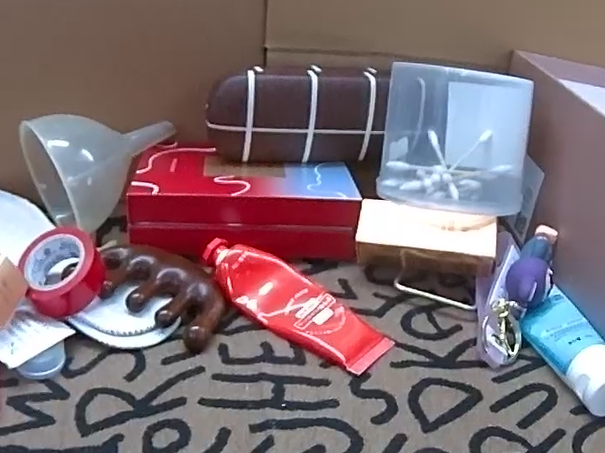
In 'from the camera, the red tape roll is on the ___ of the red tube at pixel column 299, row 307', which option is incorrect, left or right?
right

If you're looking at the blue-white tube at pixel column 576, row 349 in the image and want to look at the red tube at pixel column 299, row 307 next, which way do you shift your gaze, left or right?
left

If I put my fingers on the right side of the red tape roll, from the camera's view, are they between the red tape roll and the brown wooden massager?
yes

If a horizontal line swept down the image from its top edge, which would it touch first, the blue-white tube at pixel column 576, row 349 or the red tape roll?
the red tape roll

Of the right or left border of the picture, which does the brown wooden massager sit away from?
right

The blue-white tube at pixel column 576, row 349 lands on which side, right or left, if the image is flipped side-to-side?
left

